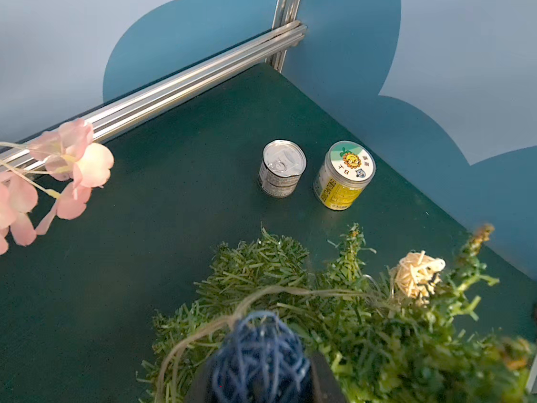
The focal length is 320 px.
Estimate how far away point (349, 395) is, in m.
0.133
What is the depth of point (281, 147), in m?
0.548
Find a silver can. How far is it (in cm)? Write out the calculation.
Pixel: (281, 171)
Edges: (260, 165), (302, 172)
Span in the image = sqrt((302 - 260)^2 + (172 - 165)^2) = 43 px
Actual span: about 7.0 cm
Depth = focal length * actual span / span in the image = 320 * 7.0 / 43 = 52.1 cm
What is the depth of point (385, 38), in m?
0.566
